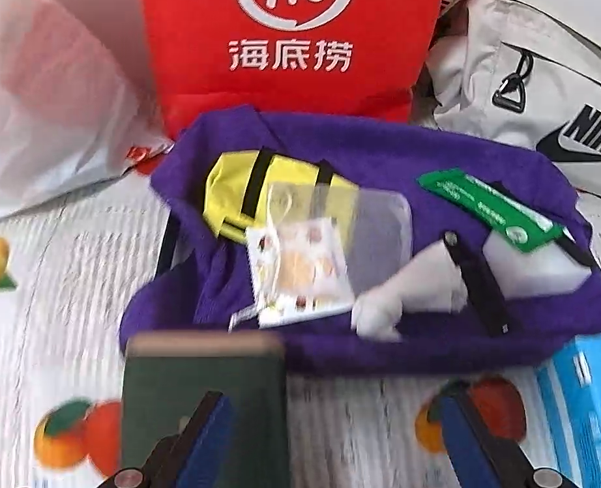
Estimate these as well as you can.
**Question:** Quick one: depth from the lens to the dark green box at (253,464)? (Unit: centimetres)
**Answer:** 14.7 centimetres.

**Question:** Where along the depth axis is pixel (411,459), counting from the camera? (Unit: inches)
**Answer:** 8.1 inches.

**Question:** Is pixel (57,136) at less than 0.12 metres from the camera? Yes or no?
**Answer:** No.

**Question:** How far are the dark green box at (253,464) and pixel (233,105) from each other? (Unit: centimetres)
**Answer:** 28.1 centimetres.

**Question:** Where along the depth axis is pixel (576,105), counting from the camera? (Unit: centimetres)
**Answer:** 30.7 centimetres.

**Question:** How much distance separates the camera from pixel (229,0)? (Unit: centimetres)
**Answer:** 25.3 centimetres.

